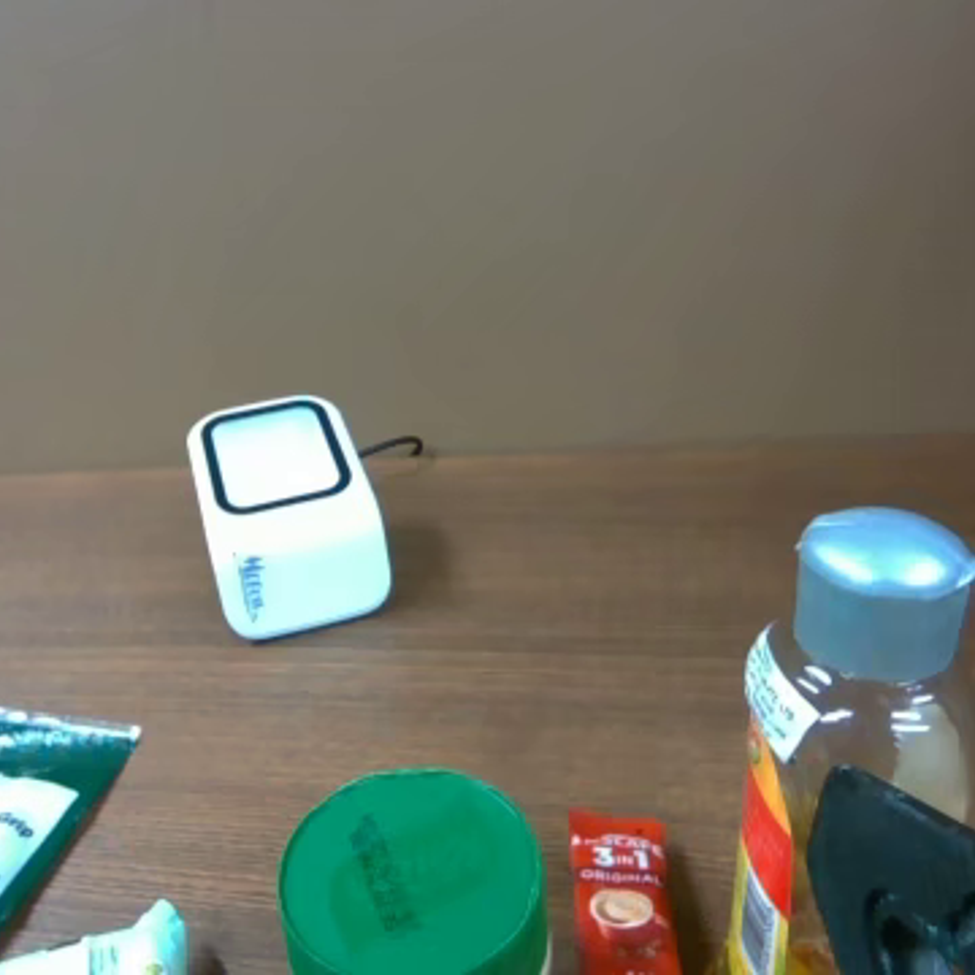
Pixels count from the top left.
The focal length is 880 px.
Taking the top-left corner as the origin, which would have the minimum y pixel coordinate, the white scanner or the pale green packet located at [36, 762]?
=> The white scanner.
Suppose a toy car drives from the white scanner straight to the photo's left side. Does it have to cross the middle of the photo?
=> No.
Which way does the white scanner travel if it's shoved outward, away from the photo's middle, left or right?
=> Left.
